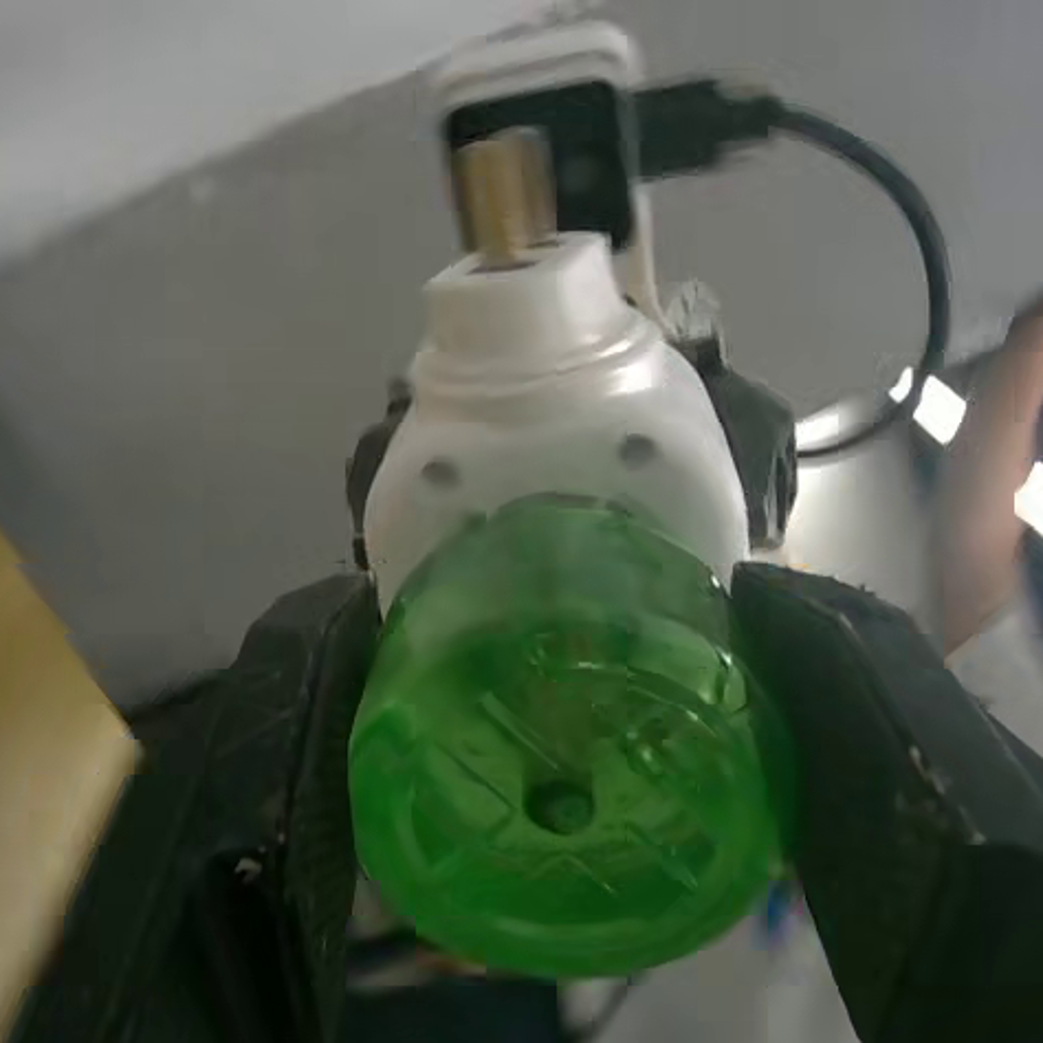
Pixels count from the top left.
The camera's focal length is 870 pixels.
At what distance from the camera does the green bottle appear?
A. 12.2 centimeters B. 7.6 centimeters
B
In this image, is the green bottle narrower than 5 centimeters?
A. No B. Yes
B
